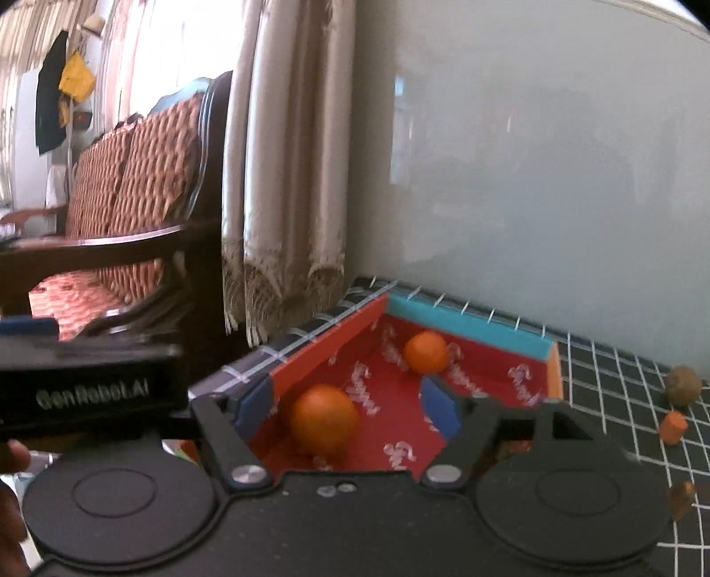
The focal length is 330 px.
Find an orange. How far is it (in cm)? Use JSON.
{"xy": [425, 351], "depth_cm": 27.4}
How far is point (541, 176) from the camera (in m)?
0.381
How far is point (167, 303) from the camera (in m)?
0.597
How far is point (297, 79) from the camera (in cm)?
44.0
